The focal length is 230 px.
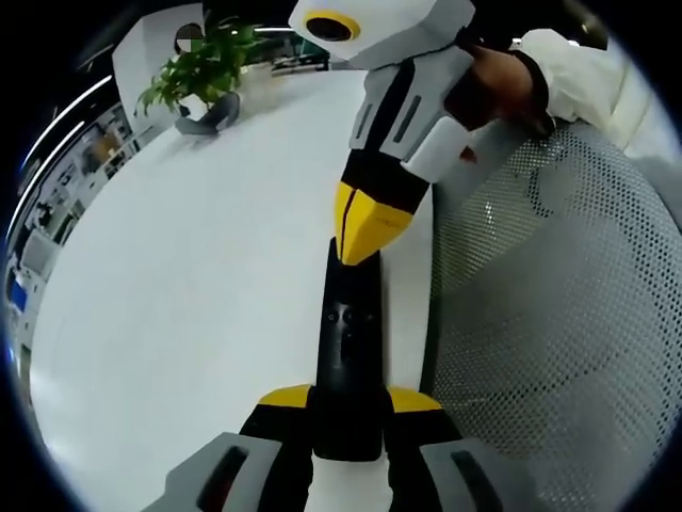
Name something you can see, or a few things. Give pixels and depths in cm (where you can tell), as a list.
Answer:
- white table (192, 277): 17.0 cm
- black remote (350, 341): 11.6 cm
- potted plant (208, 64)

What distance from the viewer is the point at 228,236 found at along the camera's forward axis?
7.67 inches

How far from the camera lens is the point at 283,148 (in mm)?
288

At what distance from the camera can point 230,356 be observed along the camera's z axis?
134mm

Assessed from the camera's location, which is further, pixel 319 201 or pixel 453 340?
pixel 319 201

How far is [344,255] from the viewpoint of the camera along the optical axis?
0.456 ft

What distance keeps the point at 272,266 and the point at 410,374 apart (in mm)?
131

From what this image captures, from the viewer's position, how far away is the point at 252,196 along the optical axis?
0.23 metres

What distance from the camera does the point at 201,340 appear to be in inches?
5.48

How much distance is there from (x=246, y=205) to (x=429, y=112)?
0.21m

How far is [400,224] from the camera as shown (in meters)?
0.11

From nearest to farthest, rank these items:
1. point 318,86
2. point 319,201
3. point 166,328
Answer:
point 166,328 < point 319,201 < point 318,86

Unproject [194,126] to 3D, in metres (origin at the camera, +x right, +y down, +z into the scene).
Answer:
(-0.334, -0.310, 0.312)

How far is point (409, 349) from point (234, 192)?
251mm

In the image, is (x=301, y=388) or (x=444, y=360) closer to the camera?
(x=301, y=388)

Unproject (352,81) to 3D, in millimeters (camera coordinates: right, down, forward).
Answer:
(0, -718, 621)

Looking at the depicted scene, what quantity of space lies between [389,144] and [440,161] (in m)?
0.03

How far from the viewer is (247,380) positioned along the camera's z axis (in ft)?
0.41
